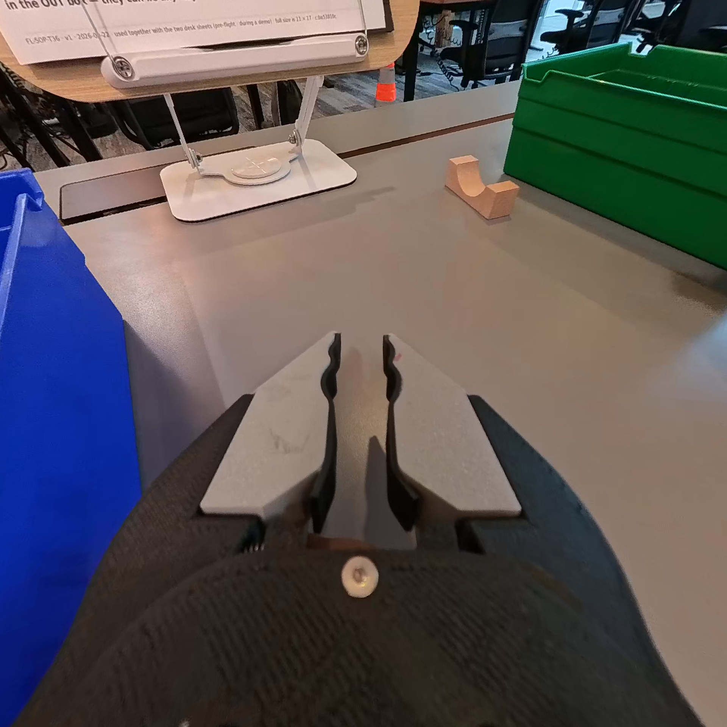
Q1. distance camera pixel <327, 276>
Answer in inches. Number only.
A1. 11

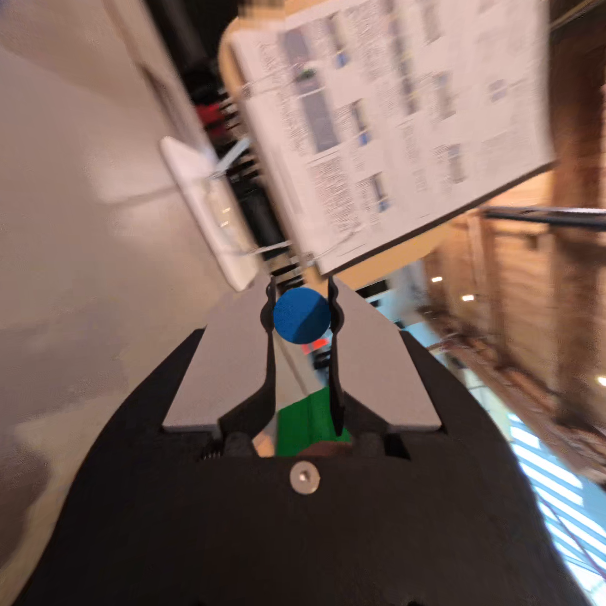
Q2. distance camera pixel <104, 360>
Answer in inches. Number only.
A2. 6

